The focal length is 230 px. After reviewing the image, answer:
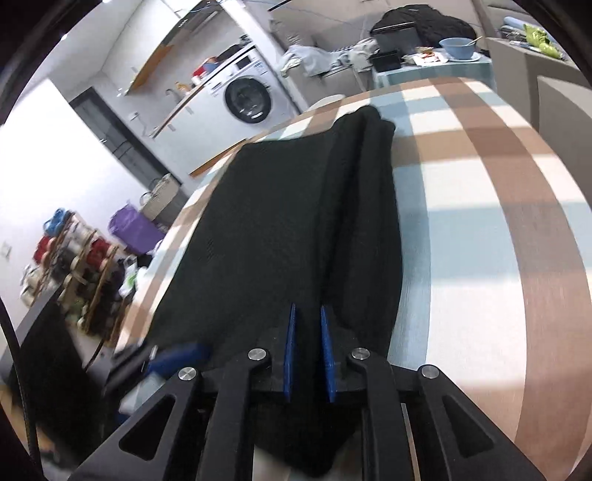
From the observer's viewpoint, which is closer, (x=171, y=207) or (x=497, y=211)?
(x=497, y=211)

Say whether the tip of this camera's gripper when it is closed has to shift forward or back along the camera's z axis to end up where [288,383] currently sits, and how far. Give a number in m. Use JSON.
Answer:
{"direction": "back", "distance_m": 0.062}

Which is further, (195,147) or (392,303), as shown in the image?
(195,147)

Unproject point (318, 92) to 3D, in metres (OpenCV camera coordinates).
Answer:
(0.099, -1.201, 1.364)

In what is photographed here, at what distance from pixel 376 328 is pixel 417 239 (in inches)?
2.92

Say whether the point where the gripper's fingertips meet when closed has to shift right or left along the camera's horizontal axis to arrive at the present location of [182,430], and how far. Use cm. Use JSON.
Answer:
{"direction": "left", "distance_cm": 3.5}

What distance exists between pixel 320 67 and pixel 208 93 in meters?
1.18

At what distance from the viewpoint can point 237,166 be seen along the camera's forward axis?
1.042 ft

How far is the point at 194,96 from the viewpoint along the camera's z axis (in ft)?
5.60

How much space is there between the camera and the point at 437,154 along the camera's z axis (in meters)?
0.19

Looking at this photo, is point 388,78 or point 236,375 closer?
point 236,375

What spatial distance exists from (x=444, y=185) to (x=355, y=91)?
156.4 cm

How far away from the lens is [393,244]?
0.15 m

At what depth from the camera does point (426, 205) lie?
16.5 centimetres

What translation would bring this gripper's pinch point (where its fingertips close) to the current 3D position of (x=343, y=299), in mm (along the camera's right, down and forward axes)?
(22, -9, 5)

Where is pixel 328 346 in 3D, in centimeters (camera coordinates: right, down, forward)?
(0.9, 3.7, 8.6)

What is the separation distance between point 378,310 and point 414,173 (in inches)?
5.58

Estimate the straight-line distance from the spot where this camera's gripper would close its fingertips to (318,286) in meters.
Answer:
0.02

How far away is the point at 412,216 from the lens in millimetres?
166

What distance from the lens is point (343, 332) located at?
0.10m

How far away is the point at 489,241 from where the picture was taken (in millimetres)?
120

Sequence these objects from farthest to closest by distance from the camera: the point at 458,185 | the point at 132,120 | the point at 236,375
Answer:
the point at 132,120 → the point at 458,185 → the point at 236,375

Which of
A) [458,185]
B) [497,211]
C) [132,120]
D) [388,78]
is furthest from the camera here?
[132,120]

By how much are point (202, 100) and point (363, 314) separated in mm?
2508

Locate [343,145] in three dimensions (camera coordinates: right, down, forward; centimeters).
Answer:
(3.8, -10.9, 20.4)

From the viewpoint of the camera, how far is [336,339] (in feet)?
0.30

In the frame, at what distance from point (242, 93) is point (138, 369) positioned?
219.8 cm
